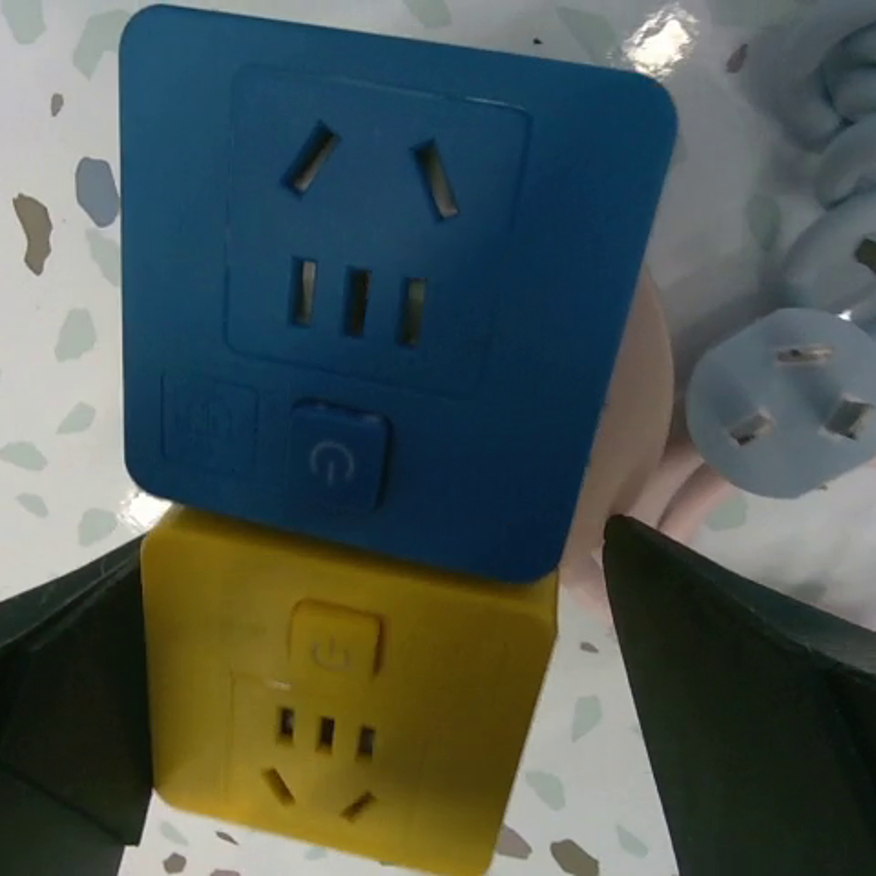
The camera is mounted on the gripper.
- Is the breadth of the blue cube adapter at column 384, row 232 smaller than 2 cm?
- no
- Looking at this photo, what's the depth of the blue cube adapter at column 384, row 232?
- Estimated at 7.6 cm.
